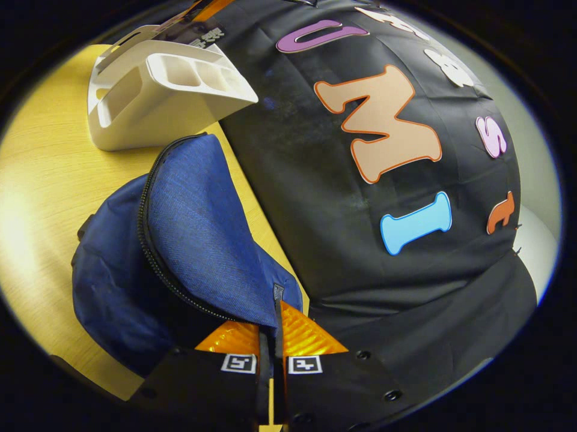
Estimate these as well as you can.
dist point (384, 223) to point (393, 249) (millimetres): 115
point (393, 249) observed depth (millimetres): 579
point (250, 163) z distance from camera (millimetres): 589
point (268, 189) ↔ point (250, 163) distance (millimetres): 114
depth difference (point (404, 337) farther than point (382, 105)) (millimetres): 92
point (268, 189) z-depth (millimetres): 606
